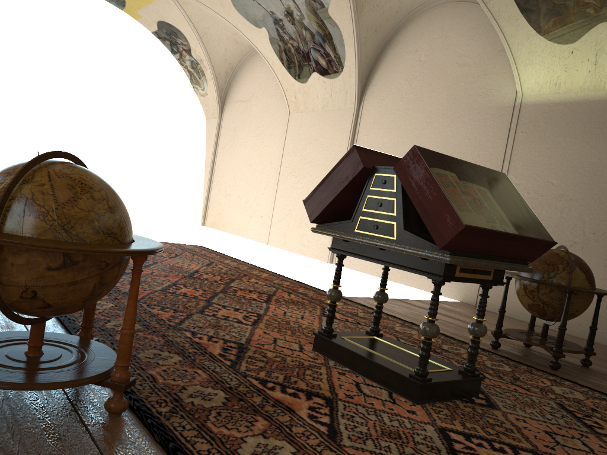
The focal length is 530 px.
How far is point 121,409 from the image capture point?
9.81 ft

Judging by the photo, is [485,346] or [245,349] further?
[485,346]

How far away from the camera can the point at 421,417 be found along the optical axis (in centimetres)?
375

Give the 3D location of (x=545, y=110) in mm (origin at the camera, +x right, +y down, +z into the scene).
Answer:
(4463, -2357, 9711)

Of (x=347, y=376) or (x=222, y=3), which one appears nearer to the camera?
(x=347, y=376)

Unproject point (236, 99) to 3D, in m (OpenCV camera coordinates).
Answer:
(-2.46, -5.09, 19.36)

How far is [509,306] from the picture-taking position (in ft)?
32.4

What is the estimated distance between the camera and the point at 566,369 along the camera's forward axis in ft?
20.4

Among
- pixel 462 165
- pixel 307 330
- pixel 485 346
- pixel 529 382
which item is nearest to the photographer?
pixel 462 165

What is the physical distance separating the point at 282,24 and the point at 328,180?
11.1 metres

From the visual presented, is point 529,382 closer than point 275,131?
Yes

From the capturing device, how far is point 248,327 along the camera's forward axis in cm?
548

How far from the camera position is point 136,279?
9.75 ft

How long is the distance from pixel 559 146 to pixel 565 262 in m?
4.00

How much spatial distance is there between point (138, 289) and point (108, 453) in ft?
2.85

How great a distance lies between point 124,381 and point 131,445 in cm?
41

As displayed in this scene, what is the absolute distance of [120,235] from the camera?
9.70 ft

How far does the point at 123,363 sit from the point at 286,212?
13062 mm

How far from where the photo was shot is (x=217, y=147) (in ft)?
66.1

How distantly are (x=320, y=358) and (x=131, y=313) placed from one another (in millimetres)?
2263

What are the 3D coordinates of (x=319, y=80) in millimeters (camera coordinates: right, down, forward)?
(442, -4423, 14784)

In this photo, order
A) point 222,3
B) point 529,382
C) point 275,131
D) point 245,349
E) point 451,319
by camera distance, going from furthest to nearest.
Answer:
point 275,131
point 222,3
point 451,319
point 529,382
point 245,349

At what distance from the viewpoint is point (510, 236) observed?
3.91 metres
